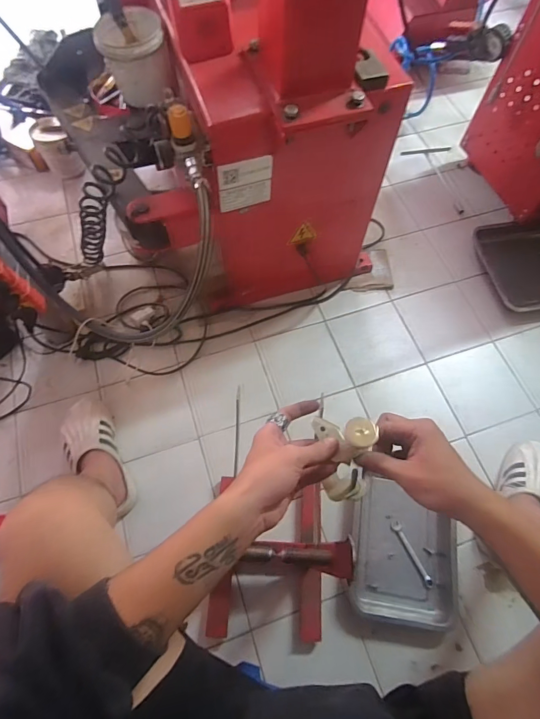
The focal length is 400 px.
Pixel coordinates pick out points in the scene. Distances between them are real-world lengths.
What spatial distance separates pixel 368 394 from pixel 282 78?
27.53 inches

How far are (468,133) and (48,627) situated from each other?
1.685 metres

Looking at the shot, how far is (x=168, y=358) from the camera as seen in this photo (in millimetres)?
1036

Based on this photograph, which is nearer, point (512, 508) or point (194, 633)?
point (512, 508)

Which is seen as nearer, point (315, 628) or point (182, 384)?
point (315, 628)

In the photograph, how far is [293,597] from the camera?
826 mm

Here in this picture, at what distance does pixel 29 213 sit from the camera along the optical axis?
1335 mm

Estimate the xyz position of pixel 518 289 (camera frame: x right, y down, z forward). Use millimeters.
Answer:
(801, -225, 1273)

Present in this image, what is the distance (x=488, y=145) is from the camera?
4.192ft

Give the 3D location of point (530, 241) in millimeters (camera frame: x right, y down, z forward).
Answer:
(809, -366, 1228)

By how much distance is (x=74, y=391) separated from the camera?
40.83 inches

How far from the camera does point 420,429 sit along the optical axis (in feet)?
1.327

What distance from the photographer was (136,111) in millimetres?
827

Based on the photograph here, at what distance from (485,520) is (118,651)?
331mm

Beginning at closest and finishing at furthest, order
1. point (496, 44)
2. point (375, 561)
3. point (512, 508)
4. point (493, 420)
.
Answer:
point (512, 508) < point (375, 561) < point (493, 420) < point (496, 44)

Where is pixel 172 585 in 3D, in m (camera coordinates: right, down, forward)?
(-0.081, 0.189, 0.330)

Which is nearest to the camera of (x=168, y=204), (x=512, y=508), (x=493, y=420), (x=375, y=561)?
(x=512, y=508)

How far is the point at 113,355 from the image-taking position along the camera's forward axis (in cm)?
103.3

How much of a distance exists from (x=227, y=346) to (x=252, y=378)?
121mm

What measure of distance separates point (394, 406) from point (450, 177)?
3.152 ft

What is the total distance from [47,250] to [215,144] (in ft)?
2.740

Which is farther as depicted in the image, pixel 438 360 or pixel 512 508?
pixel 438 360

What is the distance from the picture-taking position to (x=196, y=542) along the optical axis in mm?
346
